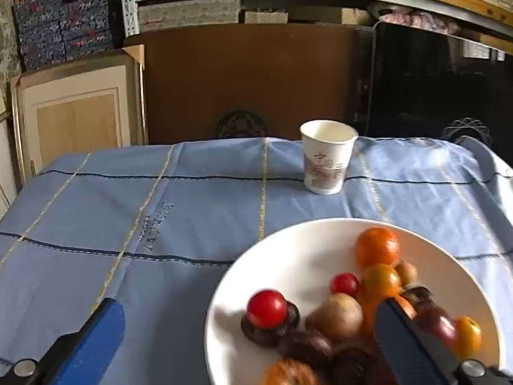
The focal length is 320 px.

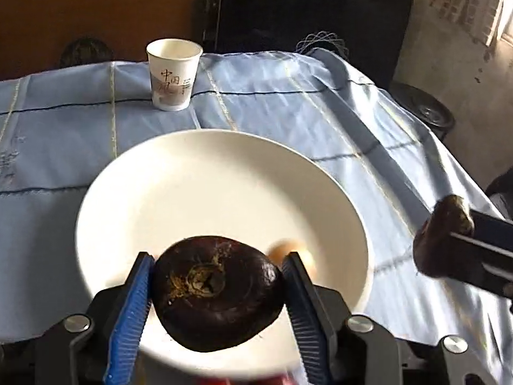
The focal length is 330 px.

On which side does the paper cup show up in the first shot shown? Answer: Right.
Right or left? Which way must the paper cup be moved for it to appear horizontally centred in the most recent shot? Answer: Right.
